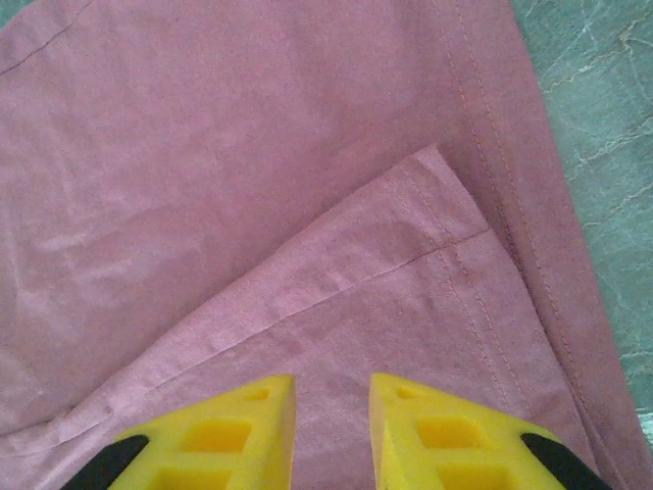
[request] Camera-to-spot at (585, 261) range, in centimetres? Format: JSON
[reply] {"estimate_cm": 12.8}
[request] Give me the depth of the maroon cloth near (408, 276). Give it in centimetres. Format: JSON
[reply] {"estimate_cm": 14.7}
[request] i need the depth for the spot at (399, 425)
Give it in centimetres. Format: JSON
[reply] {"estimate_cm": 6.7}
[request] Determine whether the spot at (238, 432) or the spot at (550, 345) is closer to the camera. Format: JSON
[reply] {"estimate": "spot at (238, 432)"}
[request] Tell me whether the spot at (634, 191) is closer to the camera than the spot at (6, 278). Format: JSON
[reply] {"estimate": true}
